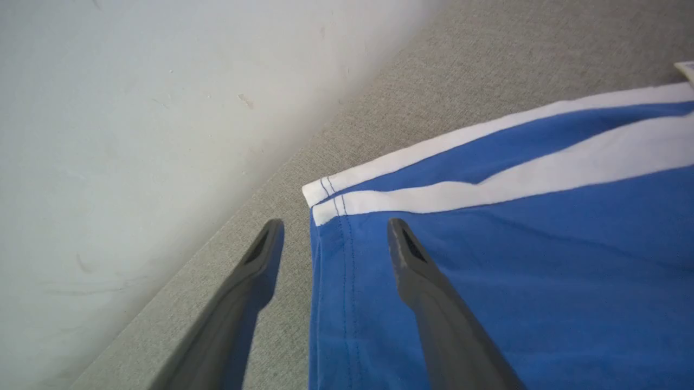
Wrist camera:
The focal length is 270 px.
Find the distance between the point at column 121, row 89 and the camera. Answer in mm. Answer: 183 millimetres.
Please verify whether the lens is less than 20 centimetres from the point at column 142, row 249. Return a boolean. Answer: False
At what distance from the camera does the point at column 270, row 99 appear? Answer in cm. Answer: 26.0 centimetres.
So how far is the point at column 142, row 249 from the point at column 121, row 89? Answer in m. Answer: 0.160 metres.
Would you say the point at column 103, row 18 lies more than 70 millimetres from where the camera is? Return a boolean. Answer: True
